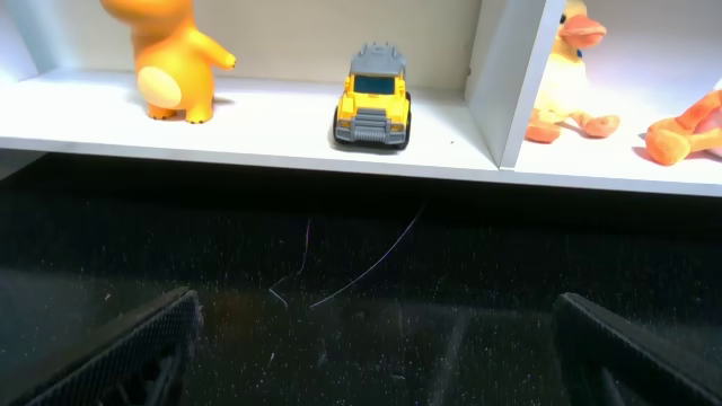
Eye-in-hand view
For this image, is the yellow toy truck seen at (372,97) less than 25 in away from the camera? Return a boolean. True
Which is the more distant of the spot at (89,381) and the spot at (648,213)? spot at (648,213)
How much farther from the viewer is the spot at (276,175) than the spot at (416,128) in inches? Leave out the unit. 3.8
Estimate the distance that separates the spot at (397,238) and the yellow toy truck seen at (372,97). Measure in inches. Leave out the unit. 5.6
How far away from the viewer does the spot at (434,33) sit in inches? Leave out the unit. 16.0
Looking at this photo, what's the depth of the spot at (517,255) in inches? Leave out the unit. 13.7
